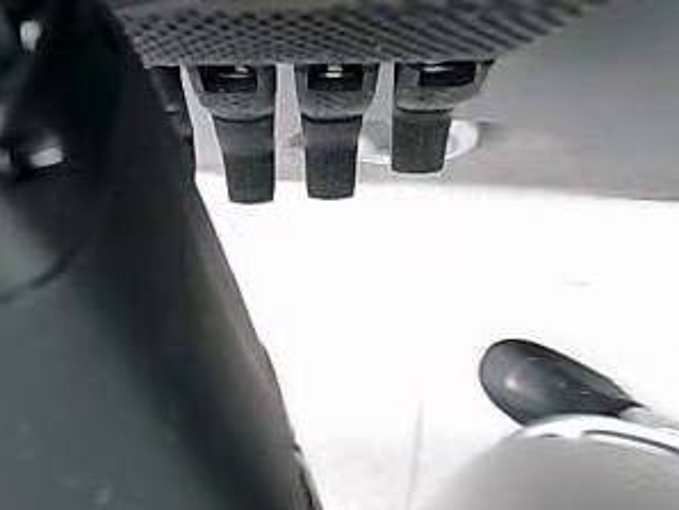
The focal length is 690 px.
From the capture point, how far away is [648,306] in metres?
0.583

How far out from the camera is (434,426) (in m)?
0.597

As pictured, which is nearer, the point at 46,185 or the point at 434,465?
the point at 46,185

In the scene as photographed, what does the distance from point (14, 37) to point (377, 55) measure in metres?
0.056

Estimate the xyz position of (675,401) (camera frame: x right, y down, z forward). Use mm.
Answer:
(253, 112, 564)

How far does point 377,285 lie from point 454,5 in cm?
56.3

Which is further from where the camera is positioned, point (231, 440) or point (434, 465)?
point (434, 465)

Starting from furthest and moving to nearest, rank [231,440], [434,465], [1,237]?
1. [434,465]
2. [231,440]
3. [1,237]

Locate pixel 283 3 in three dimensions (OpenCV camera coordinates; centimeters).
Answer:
(-0.5, -2.2, 6.0)

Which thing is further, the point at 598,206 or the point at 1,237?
the point at 598,206

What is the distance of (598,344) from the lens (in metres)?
0.585

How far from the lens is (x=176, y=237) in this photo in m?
0.065

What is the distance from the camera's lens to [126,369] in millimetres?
60

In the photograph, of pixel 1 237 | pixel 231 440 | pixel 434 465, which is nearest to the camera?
pixel 1 237

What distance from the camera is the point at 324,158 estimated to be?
6.23 inches

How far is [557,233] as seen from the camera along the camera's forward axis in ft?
1.978

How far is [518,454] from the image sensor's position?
16.3 centimetres

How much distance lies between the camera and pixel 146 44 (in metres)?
0.090

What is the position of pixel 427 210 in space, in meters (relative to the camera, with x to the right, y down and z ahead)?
(0.076, -0.041, 0.631)

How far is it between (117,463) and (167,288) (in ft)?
0.058

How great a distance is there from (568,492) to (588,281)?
476 millimetres

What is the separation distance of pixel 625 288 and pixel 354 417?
24.6 centimetres

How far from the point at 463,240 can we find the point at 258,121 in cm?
49.4
